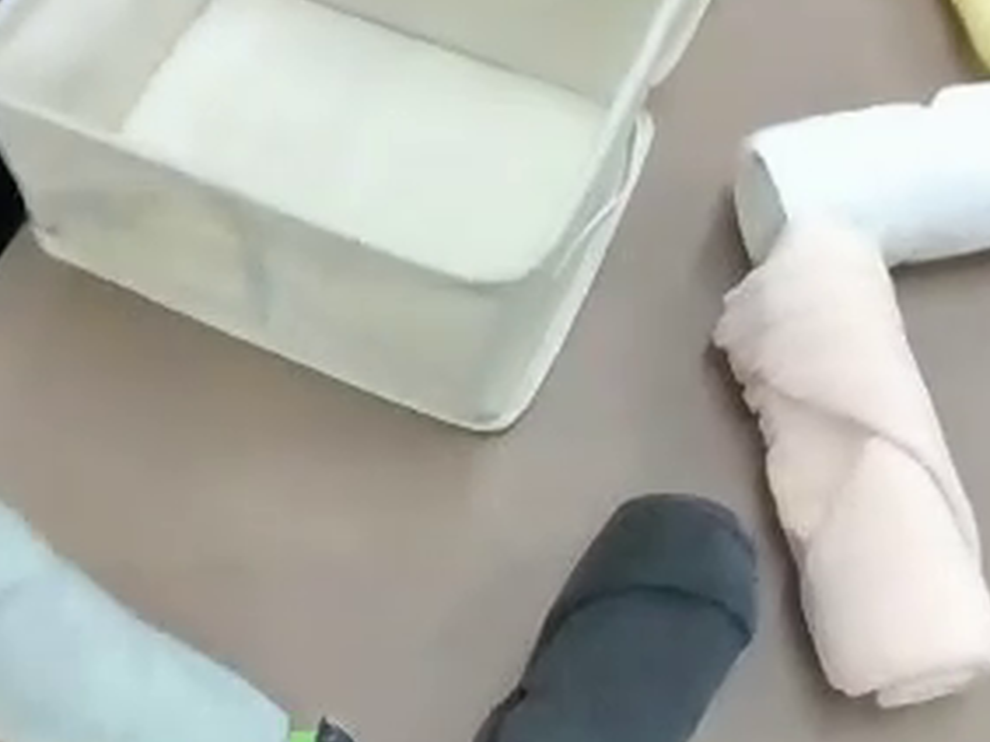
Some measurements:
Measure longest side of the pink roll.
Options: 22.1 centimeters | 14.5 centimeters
22.1 centimeters

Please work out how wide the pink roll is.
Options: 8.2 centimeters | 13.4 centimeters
8.2 centimeters

